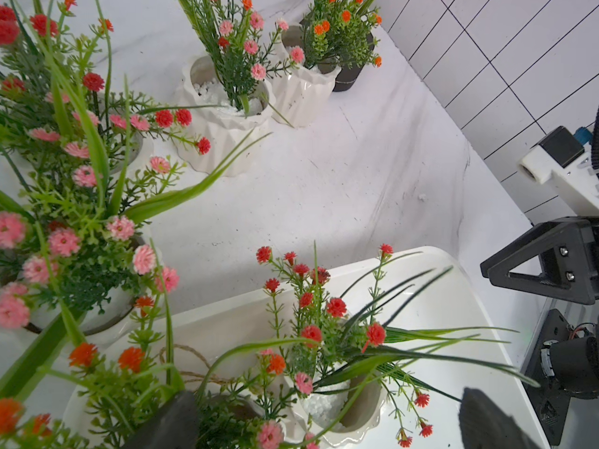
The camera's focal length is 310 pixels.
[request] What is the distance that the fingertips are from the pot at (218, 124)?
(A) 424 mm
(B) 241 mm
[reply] B
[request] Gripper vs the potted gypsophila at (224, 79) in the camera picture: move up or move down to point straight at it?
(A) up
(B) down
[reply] A
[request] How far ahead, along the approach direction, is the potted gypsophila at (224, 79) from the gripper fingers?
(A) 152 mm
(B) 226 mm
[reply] B
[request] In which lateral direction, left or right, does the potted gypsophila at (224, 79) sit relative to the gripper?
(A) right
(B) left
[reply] B
